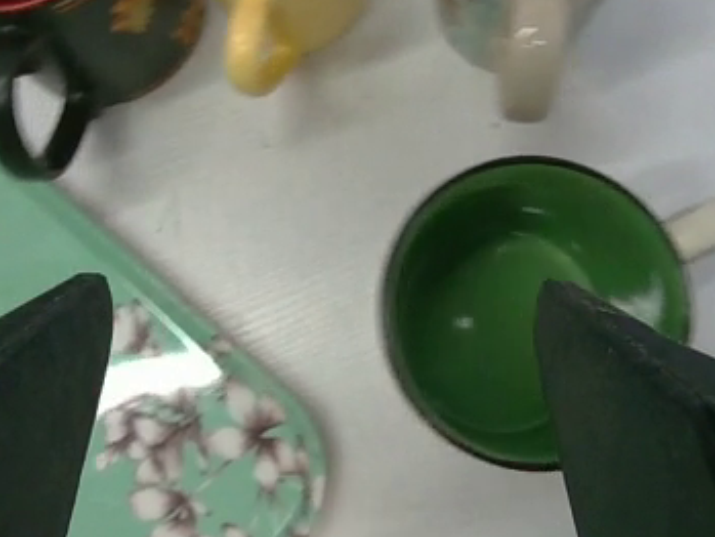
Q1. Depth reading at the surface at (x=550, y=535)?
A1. About 14.1 in.

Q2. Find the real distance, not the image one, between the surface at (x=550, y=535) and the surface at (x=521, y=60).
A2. My estimate is 8.2 in.

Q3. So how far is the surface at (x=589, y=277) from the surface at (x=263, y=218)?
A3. It comes to 5.9 in.

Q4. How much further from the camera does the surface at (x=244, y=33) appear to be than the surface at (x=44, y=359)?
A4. Just about 7.1 in.

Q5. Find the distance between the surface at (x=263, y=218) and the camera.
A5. It's 15.1 in away.

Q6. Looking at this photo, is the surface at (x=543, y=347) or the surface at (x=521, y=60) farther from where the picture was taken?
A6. It's the surface at (x=521, y=60).

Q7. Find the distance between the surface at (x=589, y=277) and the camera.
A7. 13.8 in or so.

